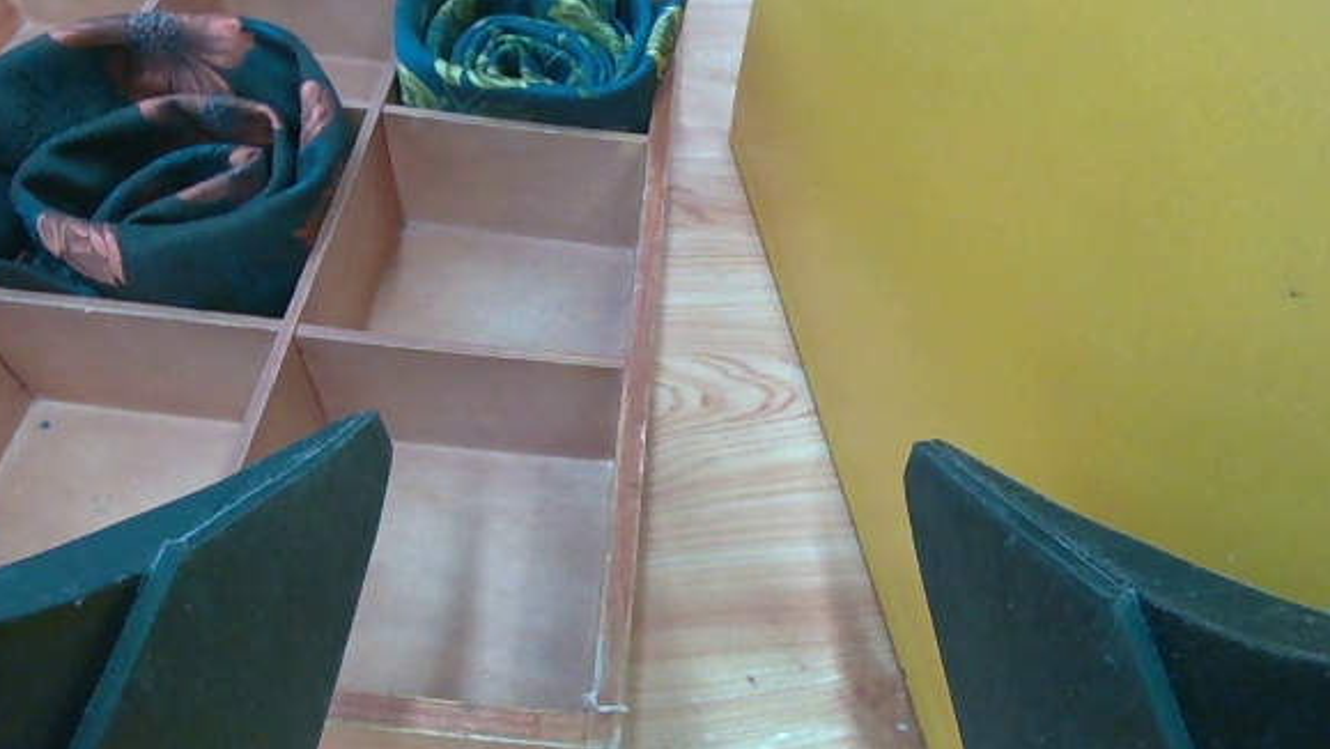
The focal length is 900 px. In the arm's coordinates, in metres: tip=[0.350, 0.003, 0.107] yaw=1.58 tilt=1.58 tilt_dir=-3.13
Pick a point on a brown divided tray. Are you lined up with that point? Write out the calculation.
Brown divided tray: at (476, 304)
Where the gripper would land if it went straight down: (632, 577)
Error right in the picture ≈ -0.051 m
Error up in the picture ≈ 0.108 m
Picture right, in the arm's axes = (cos(yaw), sin(yaw)) = (cos(1.58), sin(1.58)) = (-0.009, 1.000)
Picture up, in the arm's axes = (-sin(yaw), cos(yaw)) = (-1.000, -0.009)
Move = error right * picture right + error up * picture up = -0.051 * (-0.009, 1.000) + 0.108 * (-1.000, -0.009) = (-0.108, -0.052) m
Target = tip + move = (0.350, 0.003) + (-0.108, -0.052) = (0.242, -0.049) m
Distance to move = sqrt((-0.108)^2 + (-0.052)^2) = 0.120 m
Lined up (within 0.02 m)? 0.120 >= 0.02, so no
